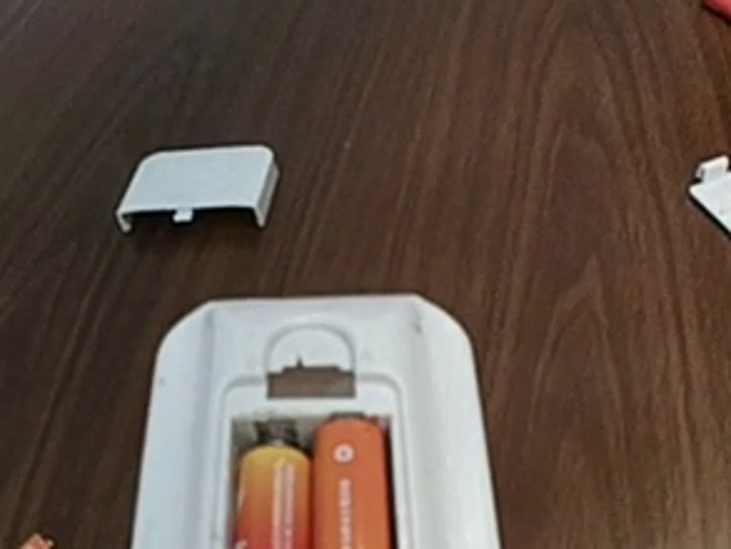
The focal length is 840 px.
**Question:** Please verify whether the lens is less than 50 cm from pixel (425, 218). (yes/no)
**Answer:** Yes

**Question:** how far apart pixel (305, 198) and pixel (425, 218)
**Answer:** Roughly 4.6 cm

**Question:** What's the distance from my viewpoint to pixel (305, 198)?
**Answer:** Roughly 30.4 cm

